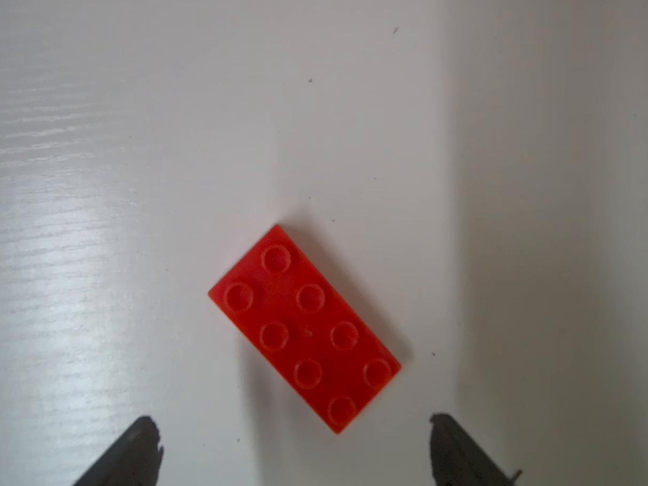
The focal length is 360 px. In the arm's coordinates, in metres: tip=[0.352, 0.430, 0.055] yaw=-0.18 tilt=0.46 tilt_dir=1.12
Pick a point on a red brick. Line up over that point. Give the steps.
Red brick: at (305, 327)
Spot straight below the gripper: (274, 377)
Offset right in the image ≈ 0.008 m
Offset up in the image ≈ 0.024 m
Image right, in the arm's axes = (cos(yaw), sin(yaw)) = (cos(-0.18), sin(-0.18)) = (0.984, -0.179)
Image up, in the arm's axes = (-sin(yaw), cos(yaw)) = (0.179, 0.984)
Move = offset right * image right + offset up * image up = 0.008 * (0.984, -0.179) + 0.024 * (0.179, 0.984) = (0.012, 0.022) m
Target = tip + move = (0.352, 0.430) + (0.012, 0.022) = (0.364, 0.452) m
Length of the move = sqrt(0.012^2 + 0.022^2) = 0.025 m
Lined up before moving (within 0.02 m)? 0.025 >= 0.02, so no
